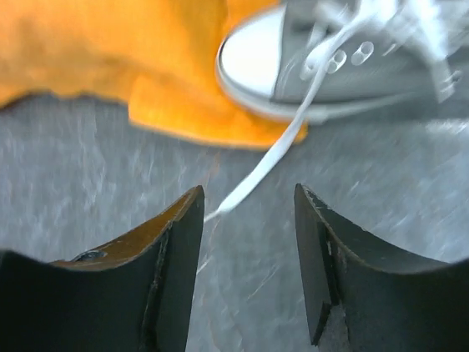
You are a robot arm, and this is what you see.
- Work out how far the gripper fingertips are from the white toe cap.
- 11.5 cm
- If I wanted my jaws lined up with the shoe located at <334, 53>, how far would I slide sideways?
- right 5.0 cm
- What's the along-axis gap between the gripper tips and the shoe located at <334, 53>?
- 8.8 cm
